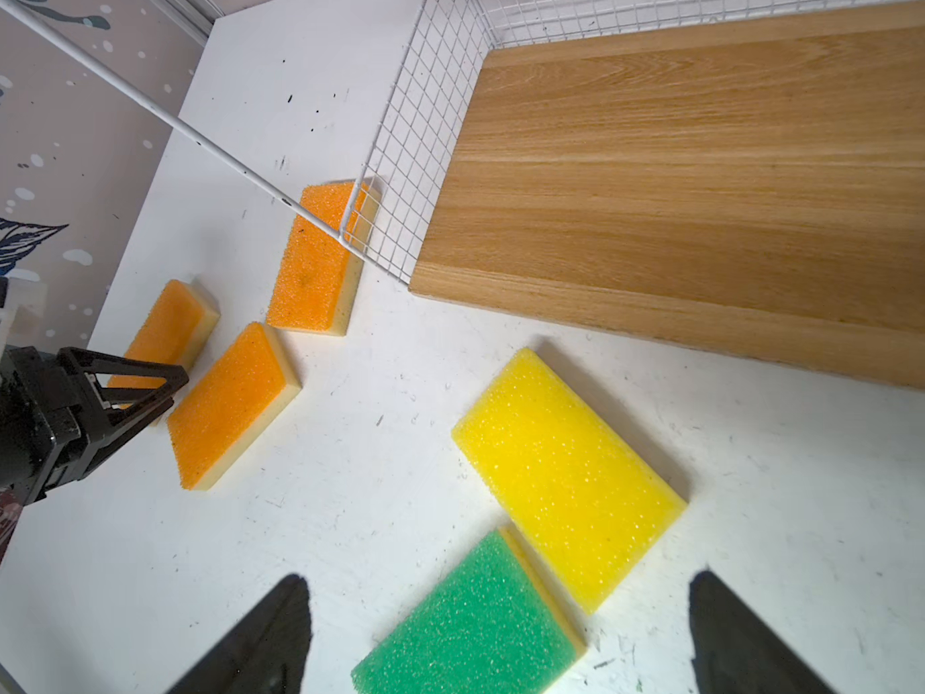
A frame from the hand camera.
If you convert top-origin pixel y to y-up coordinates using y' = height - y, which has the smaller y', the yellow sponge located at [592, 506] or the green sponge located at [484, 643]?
the green sponge
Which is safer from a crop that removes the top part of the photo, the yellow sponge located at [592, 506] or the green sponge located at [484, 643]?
the green sponge
